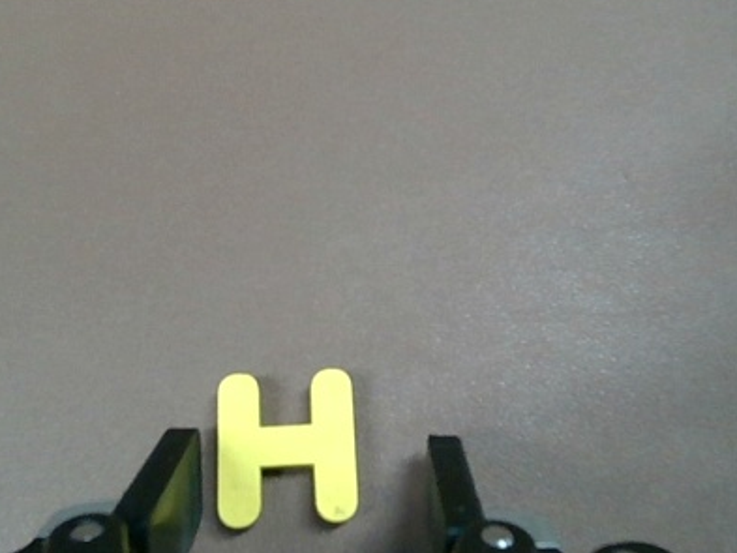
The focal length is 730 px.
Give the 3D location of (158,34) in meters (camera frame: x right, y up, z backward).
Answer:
(-0.058, 0.067, -0.195)

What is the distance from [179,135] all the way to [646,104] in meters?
0.125

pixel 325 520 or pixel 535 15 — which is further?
pixel 535 15

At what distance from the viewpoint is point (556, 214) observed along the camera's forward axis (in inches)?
7.20

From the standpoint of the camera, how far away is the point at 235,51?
0.637 feet

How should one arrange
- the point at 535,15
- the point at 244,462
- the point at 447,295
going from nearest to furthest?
the point at 244,462
the point at 447,295
the point at 535,15

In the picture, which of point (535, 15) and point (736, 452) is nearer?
point (736, 452)

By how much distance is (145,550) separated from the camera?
125 millimetres

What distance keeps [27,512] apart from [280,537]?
0.177ft

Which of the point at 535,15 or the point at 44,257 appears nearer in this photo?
the point at 44,257

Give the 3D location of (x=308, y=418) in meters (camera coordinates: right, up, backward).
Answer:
(-0.013, -0.031, -0.165)

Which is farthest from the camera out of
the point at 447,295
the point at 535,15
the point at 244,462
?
the point at 535,15

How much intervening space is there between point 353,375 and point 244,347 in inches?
1.02

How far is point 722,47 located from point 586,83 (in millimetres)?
43

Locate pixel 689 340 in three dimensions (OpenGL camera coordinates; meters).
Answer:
(0.076, -0.015, -0.174)

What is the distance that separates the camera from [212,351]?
0.168 meters

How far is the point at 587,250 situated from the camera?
0.180 meters

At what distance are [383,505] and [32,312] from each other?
9.2 cm

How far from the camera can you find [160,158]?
0.601 ft

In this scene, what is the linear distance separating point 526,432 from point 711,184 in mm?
82

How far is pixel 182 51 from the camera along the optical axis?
194 mm

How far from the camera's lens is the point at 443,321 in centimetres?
17.3

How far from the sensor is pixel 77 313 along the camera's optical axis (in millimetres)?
170
